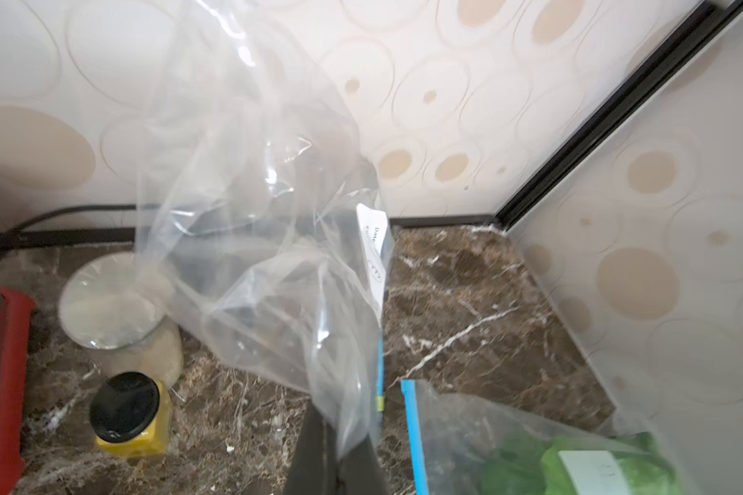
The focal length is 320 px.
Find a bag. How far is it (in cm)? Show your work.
Location: (500, 462)
Opposite edges: (411, 448), (656, 448)
Apparent size = 656 - 411 = 245 px
True size ≈ 25.9 cm
Distance = focal length * true size / apparent size = 320 * 25.9 / 245 = 33.8 cm
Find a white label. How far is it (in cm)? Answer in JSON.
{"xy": [593, 468], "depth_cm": 30.2}
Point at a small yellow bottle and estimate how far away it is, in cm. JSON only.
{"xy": [132, 404], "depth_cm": 23.4}
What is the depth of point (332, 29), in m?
0.327
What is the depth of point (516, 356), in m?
0.478
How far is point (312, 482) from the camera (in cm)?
6.3
